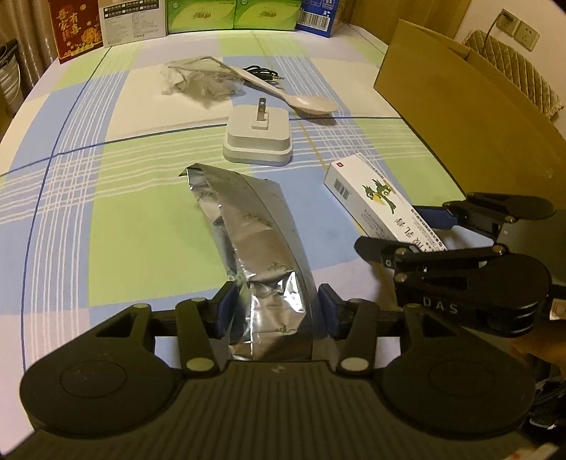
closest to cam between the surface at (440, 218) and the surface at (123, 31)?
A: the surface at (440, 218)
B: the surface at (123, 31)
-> A
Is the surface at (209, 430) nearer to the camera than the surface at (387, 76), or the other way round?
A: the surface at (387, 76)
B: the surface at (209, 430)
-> B
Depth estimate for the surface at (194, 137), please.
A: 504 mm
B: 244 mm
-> B
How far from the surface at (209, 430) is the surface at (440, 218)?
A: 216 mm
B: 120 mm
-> A
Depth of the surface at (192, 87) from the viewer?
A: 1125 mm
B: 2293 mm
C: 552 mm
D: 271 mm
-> D
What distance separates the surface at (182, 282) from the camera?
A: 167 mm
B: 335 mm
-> A
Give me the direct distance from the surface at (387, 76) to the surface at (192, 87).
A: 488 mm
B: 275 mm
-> B
